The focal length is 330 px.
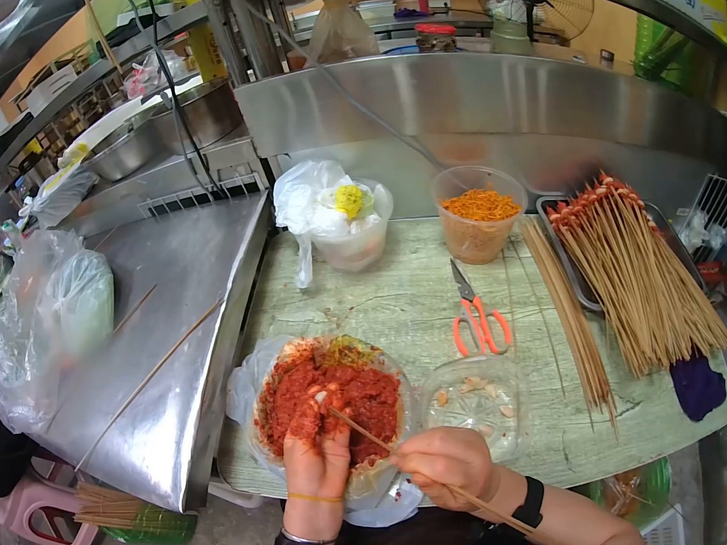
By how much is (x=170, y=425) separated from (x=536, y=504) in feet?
1.469

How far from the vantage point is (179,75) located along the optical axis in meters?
1.849

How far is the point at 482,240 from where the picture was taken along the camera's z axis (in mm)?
526

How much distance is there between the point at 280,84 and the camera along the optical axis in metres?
0.462

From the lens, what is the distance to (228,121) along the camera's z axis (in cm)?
58.5

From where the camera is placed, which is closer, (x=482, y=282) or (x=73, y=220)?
(x=482, y=282)

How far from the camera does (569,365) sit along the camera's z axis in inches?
17.00

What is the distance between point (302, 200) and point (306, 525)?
455mm

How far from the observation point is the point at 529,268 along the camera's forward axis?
22.33 inches

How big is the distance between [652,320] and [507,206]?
0.327 meters

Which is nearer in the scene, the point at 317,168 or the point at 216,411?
the point at 216,411

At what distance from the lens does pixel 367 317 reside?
0.549m

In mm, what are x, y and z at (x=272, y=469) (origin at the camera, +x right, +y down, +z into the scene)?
(-113, 247, 346)

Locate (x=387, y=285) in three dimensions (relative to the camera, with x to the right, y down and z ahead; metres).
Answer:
(0.044, 0.024, 0.586)

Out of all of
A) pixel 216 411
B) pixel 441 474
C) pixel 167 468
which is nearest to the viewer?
pixel 441 474

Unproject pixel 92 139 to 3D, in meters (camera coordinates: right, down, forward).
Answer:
(-1.075, -0.568, 0.903)

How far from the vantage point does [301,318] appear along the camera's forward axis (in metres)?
0.566

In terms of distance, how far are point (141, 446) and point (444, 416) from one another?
1.393ft

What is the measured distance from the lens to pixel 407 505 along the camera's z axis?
1.081 feet

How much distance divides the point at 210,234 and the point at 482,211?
0.498 metres

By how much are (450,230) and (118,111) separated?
4.683 feet

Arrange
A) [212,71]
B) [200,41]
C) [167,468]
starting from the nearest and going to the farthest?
[167,468] → [200,41] → [212,71]

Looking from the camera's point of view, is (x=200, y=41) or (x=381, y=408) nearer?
(x=381, y=408)
